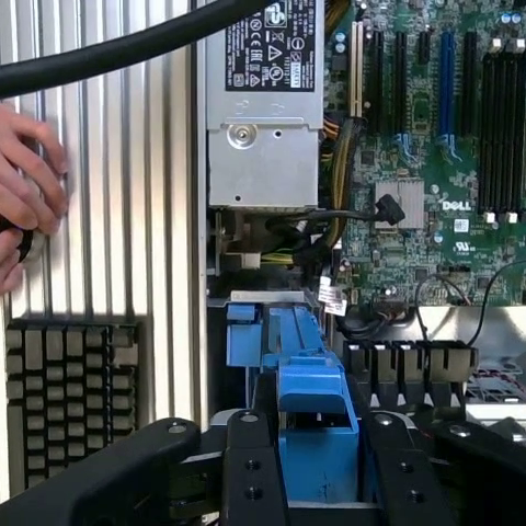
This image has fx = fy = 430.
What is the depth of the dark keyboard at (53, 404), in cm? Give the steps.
True size ≈ 12.0 cm
Opposite edges: (8, 405), (136, 403)
Size in pixels = √((136 - 8)² + (405 - 403)²) = 128 px
Depth = focal length · true size / size in pixels = 430 · 12.0 / 128 = 40.3 cm
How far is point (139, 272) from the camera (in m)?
0.423
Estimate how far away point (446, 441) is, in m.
0.102
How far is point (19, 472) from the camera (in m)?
0.405
